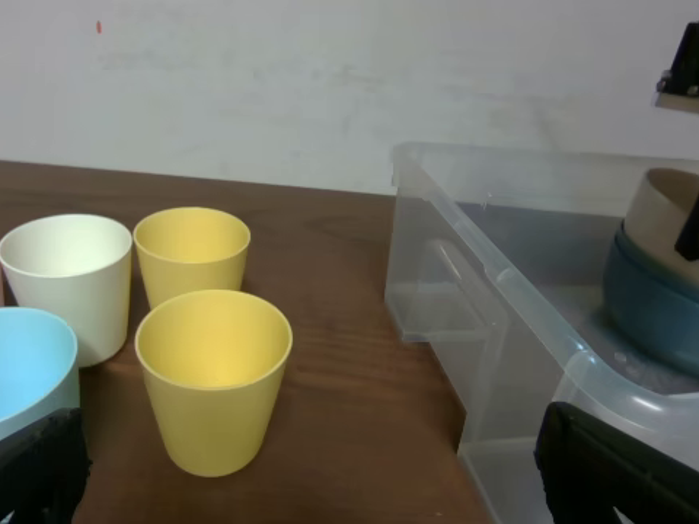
Someone faces the lens and wants the pale white cup located at (64, 253). Starting from the yellow cup located at (214, 336), which way should they reach, their left or right? Right
Would the yellow cup located at (214, 336) have a smaller row number than the pale white cup located at (64, 253) in an image array where row 0 is the top? No
Scanning the image from left to right, would you reach the pale white cup located at (64, 253) before or after the gripper? Before
Scanning the camera image from right to left, does the yellow cup located at (214, 336) show up later than the gripper? Yes
